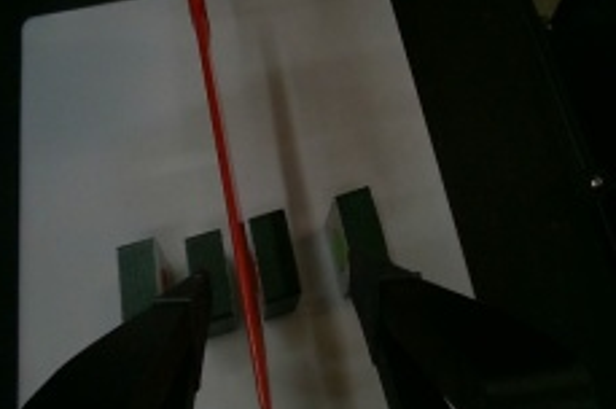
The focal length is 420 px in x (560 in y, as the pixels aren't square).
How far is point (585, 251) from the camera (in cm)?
23.5
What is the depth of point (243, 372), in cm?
21.6
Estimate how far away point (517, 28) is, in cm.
28.3
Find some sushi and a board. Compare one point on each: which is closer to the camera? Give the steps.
Sushi: at (273, 254), depth ≈ 19.6 cm
Board: at (117, 106), depth ≈ 26.2 cm
Depths: 19.6 < 26.2
Answer: sushi
